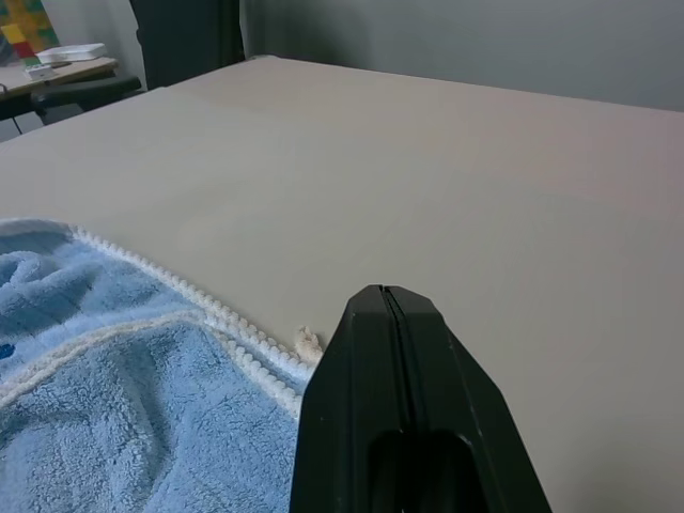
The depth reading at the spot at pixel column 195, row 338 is 16.8 cm.
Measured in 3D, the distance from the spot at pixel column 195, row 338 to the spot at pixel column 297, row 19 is 91.5 cm.
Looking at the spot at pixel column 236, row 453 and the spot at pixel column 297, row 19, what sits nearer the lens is the spot at pixel column 236, row 453.
